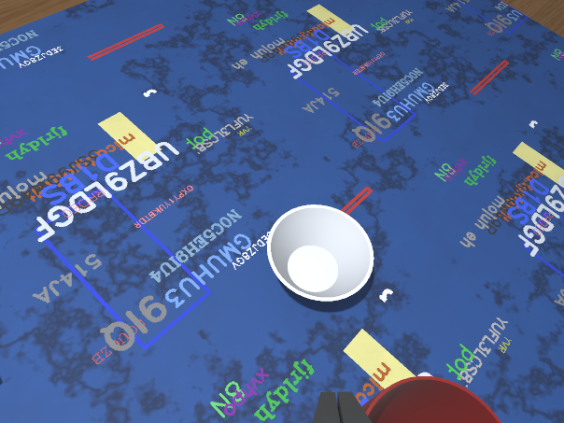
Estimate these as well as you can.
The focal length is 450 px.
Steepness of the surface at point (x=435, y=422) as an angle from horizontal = 86 deg
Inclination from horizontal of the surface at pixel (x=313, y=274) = 0 deg
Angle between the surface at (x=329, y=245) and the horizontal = 58 deg
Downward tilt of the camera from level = 56 deg
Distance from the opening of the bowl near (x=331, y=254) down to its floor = 0.036 m
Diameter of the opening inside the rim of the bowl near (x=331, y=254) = 0.088 m
